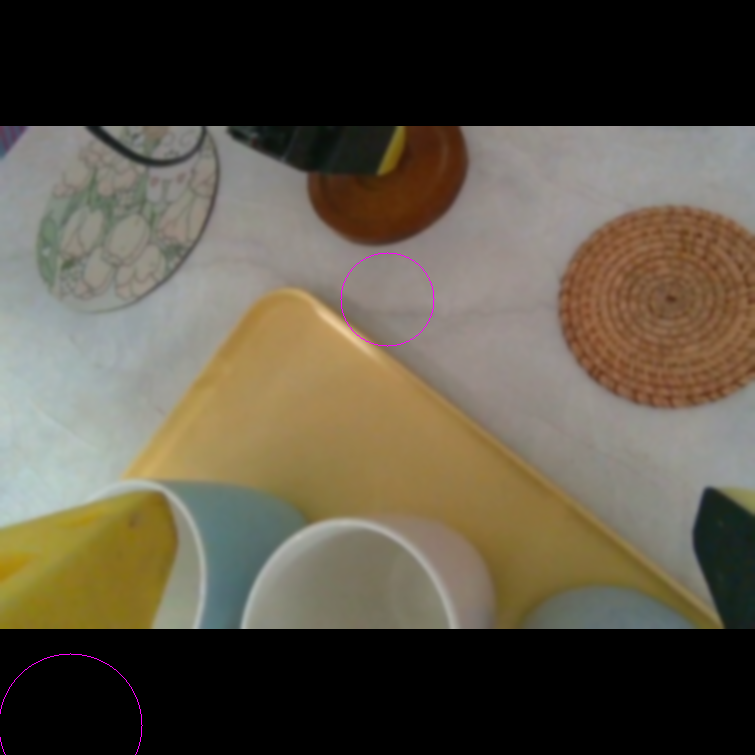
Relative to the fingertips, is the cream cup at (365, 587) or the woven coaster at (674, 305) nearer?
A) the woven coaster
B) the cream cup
B) the cream cup
